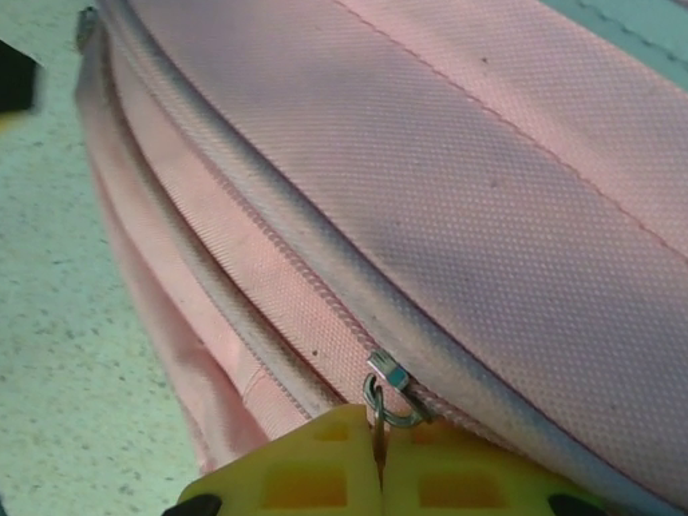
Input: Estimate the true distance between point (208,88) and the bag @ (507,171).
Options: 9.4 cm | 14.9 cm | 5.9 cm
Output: 5.9 cm
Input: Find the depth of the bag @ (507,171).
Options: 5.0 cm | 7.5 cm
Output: 7.5 cm
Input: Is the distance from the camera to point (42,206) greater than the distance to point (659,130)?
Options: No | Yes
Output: Yes
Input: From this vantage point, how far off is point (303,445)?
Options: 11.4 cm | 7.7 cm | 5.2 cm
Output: 7.7 cm
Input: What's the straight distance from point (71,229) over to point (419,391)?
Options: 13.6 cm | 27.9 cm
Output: 27.9 cm
